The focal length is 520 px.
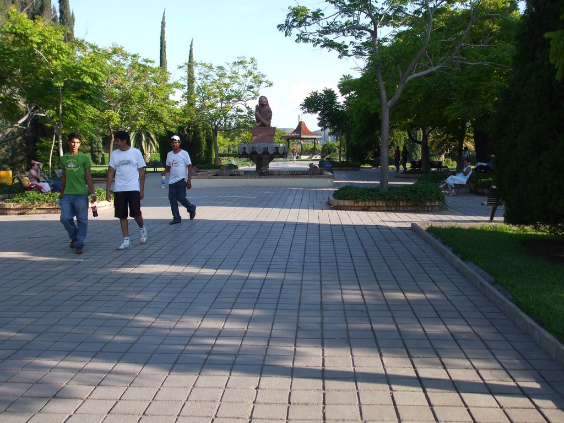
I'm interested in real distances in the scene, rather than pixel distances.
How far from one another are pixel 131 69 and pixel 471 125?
719 inches

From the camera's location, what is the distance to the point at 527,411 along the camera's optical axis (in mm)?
3174

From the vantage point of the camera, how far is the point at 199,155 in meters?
38.6

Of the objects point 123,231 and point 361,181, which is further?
point 361,181

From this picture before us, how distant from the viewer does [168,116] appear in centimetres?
2986

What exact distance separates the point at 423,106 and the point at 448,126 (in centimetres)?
411

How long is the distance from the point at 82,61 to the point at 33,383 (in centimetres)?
1307

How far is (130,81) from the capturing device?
28859mm

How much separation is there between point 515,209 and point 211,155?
34747 millimetres

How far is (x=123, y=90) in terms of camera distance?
28969 millimetres

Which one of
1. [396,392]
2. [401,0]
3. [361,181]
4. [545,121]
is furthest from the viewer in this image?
[361,181]

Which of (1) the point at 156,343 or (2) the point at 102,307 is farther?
(2) the point at 102,307

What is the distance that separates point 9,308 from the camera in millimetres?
5324

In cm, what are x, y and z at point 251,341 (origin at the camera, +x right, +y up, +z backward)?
(-25, -109, -435)

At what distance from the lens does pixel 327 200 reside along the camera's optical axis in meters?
14.8

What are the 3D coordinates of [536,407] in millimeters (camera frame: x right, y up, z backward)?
(1573, -1209, -3223)

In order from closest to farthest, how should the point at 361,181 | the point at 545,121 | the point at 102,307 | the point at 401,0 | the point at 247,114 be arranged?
1. the point at 102,307
2. the point at 545,121
3. the point at 401,0
4. the point at 361,181
5. the point at 247,114

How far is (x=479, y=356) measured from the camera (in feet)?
13.2

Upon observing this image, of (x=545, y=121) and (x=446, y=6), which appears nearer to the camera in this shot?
(x=545, y=121)

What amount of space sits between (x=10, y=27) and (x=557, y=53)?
1416cm

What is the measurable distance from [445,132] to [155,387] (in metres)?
27.0

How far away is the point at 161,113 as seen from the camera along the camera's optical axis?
28906mm

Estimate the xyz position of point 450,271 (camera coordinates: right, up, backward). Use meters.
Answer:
(2.20, -0.78, -6.80)
